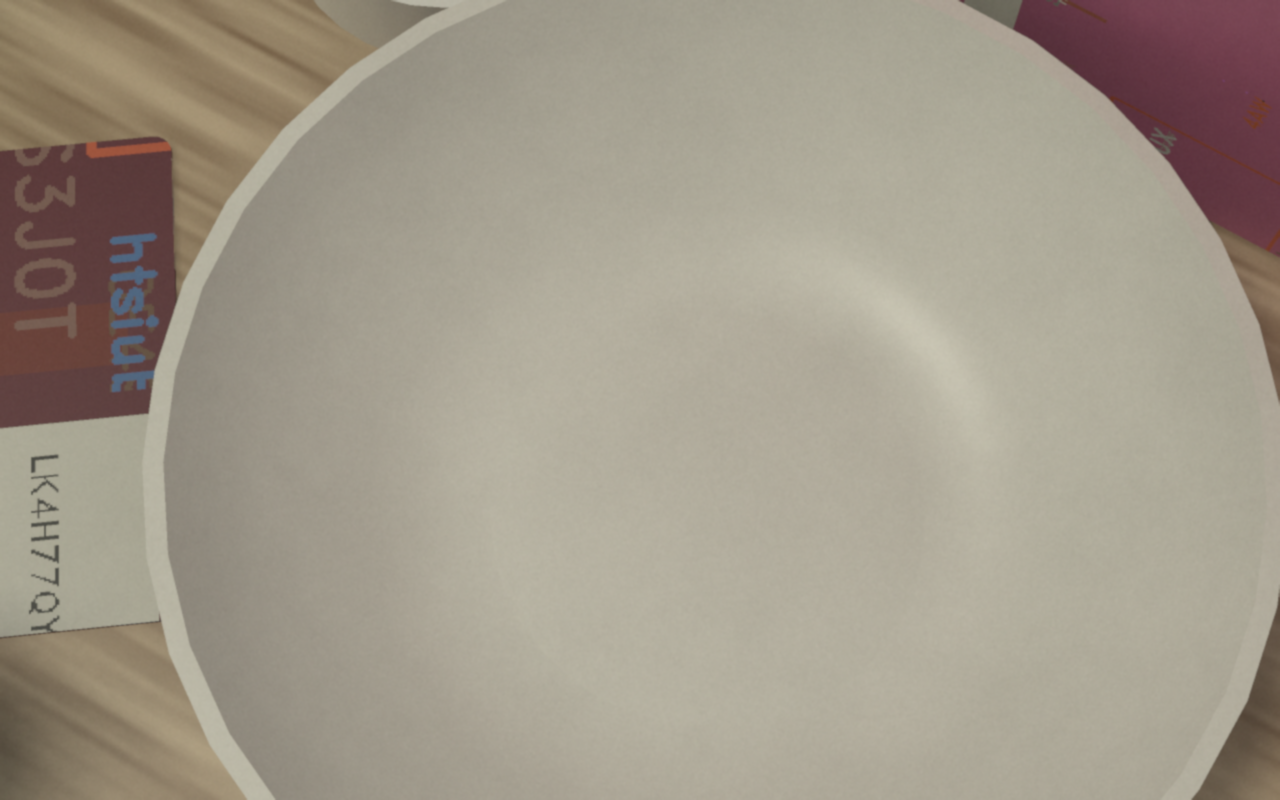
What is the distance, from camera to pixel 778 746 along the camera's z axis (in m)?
0.307

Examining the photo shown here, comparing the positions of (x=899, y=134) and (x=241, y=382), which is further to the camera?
(x=899, y=134)

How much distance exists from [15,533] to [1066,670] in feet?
0.547

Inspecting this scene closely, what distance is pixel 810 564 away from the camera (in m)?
0.317

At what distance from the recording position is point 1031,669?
303mm

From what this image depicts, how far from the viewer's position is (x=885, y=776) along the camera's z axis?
30.2 centimetres

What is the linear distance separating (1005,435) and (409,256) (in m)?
0.100

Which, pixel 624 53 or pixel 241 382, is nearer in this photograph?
pixel 241 382

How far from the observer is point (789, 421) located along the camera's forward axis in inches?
12.80

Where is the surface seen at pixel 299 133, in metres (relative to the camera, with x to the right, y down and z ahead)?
(-0.052, -0.040, 0.304)

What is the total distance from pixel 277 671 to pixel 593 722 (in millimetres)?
50

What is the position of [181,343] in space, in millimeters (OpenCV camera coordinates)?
(-67, -8, 293)

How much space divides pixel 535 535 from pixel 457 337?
0.035 m

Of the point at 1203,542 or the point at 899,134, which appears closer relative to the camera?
the point at 1203,542

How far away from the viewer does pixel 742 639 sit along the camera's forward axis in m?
0.313

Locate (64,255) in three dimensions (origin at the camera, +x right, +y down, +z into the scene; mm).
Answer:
(-97, -24, 340)

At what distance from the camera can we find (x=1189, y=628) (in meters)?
0.288

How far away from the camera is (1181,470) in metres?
0.299

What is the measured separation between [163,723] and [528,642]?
0.058 m

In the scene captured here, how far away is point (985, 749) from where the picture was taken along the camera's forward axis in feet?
0.979

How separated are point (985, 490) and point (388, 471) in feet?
0.312
